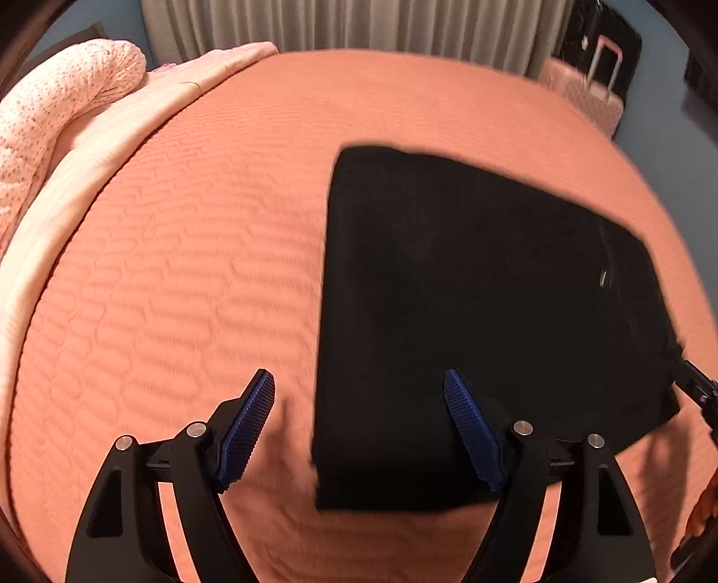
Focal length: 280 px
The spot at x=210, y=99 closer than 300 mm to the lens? No
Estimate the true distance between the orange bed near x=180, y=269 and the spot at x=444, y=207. 178 mm
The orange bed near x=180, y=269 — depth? 143 mm
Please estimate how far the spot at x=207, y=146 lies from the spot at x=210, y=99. 295 mm
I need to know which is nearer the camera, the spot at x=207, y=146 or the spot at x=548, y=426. The spot at x=548, y=426
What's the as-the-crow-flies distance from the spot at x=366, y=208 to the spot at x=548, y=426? 164 mm
